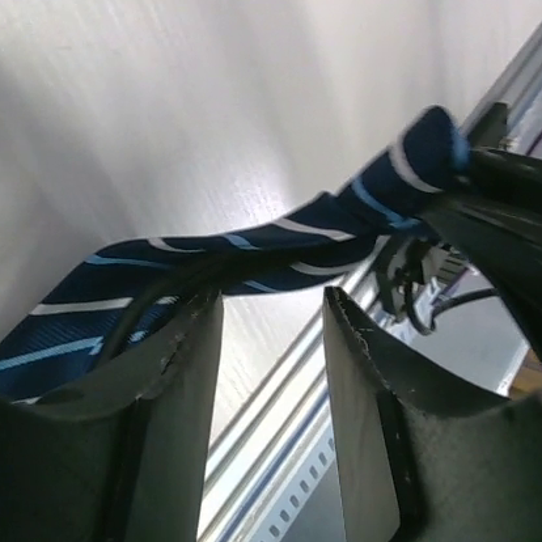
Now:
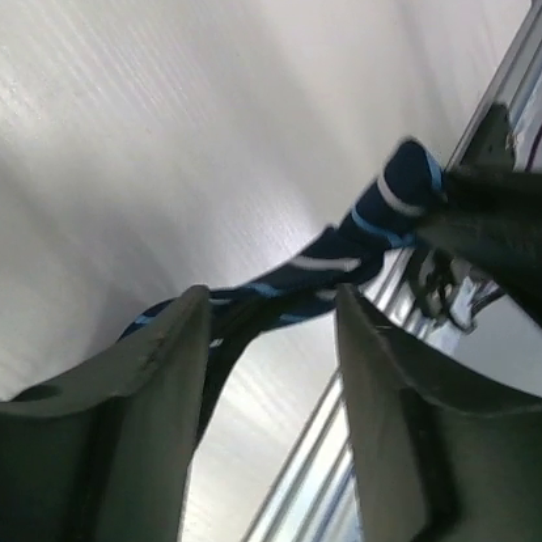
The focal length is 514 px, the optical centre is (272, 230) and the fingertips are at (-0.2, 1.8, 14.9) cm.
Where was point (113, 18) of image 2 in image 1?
out of view
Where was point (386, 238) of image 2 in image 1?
[385, 217]
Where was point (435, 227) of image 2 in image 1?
[444, 211]
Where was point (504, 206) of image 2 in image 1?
[522, 202]
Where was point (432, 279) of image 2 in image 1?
[401, 274]
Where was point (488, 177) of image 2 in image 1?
[517, 167]
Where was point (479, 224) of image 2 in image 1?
[496, 216]
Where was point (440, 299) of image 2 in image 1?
[404, 295]
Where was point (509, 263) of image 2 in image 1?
[519, 266]
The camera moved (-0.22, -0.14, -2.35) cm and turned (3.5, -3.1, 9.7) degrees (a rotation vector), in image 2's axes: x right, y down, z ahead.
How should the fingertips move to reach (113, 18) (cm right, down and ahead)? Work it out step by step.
Same point in image 1: out of view, so can't triangulate
Depth ≈ 18.1 cm
Right of the camera = (x − centre x) × depth / focal length = (113 − 272) × 18.1 / 514 = -5.6 cm
Down from the camera = (y − centre y) × depth / focal length = (18 − 230) × 18.1 / 514 = -7.5 cm
Offset = (right, down, depth) − fingertips = (-5.6, -7.5, 18.1) − (-0.2, 1.8, 14.9) = (-5.4, -9.3, 3.2) cm
Between the fingers? no
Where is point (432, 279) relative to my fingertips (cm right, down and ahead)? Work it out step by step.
Same point in image 1: (401, 274)
Lens distortion: small
With the camera's turn undone = (401, 274) rotated by (-3.5, 3.1, -9.7) degrees = (440, 281)
Disparity in x = 440 − 432 = 8 px, too small to triangulate
Depth ≈ 36.3 cm
Right of the camera = (x − centre x) × depth / focal length = (432 − 272) × 36.3 / 514 = 11.3 cm
Down from the camera = (y − centre y) × depth / focal length = (279 − 230) × 36.3 / 514 = 3.5 cm
Offset = (right, down, depth) − fingertips = (11.3, 3.5, 36.3) − (-0.2, 1.8, 14.9) = (11.5, 1.7, 21.4) cm
Between the fingers? no
